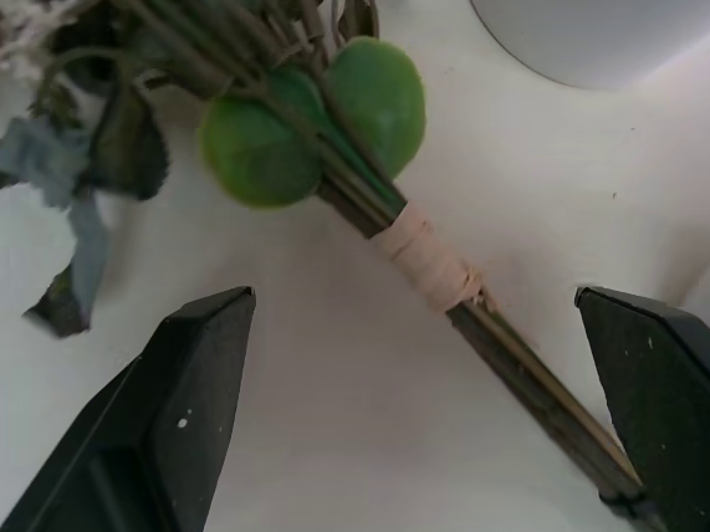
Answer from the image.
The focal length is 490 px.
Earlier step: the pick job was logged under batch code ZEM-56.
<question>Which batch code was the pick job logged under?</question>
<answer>Batch code ZEM-56</answer>
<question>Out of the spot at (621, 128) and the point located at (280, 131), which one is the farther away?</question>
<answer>the spot at (621, 128)</answer>
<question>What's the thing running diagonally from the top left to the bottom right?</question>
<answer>It's a bundle of plant stems, real or artificial, bound together with a pale wrap.</answer>
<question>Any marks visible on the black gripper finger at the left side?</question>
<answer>Yes, there are a few small pale specks on its dark surface.</answer>
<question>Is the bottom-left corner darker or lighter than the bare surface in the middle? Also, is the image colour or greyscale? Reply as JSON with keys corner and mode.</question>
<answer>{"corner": "darker", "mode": "colour"}</answer>
